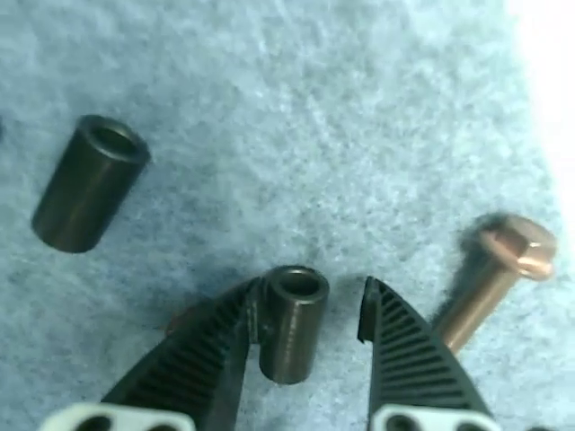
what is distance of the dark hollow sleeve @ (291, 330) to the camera About 11.1 cm
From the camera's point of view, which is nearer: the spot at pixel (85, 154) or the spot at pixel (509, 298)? The spot at pixel (85, 154)
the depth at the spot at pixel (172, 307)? About 13.4 cm
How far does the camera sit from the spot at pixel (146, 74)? About 10.0 cm
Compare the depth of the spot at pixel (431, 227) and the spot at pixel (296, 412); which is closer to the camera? The spot at pixel (431, 227)
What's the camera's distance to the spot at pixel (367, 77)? About 9.8 cm
